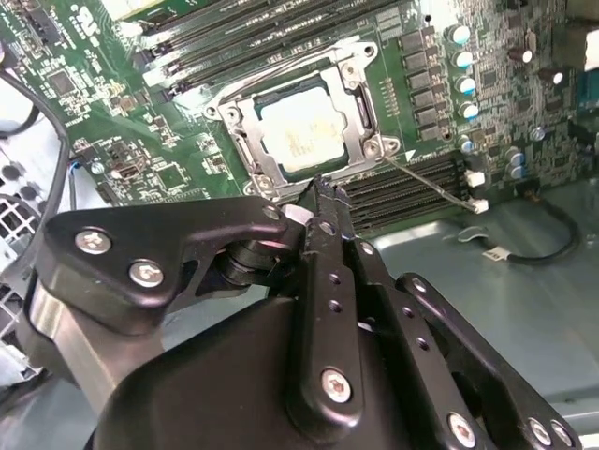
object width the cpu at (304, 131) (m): 0.047
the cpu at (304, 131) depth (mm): 213
